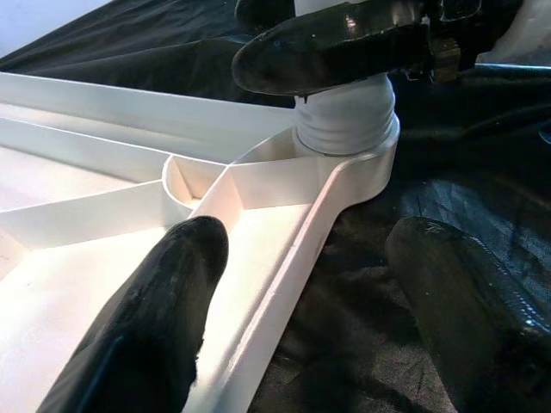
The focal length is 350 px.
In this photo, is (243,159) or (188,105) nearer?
(243,159)

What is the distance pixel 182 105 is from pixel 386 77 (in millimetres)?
139

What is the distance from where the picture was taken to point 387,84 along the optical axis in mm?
158

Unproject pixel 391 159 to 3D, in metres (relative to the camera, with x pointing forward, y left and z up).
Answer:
(0.185, -0.060, 0.024)

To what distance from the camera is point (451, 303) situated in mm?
71

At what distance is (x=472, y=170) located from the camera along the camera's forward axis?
0.190 m

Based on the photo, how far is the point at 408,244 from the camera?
90mm

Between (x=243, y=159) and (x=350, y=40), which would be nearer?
(x=350, y=40)

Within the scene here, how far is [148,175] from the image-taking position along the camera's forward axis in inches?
8.40

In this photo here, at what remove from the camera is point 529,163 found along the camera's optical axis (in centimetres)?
18.6

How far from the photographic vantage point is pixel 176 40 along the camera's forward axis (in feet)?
1.354

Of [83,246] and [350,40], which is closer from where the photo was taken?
[350,40]

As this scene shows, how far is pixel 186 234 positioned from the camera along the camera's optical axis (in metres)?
0.083

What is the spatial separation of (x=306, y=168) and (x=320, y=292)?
6.1cm

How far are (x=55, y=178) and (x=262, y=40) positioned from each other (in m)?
0.190

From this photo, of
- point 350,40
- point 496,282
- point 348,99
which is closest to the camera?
point 496,282

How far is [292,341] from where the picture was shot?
0.146 meters

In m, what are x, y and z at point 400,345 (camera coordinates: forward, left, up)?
(0.136, -0.048, -0.055)

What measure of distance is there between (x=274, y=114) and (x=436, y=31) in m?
0.101

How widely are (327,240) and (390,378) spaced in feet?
0.228

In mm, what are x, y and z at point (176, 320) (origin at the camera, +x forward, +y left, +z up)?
(63, 18, -21)

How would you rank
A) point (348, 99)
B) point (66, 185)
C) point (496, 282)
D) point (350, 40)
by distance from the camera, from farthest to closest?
point (66, 185)
point (348, 99)
point (350, 40)
point (496, 282)

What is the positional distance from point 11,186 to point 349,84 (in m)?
0.234
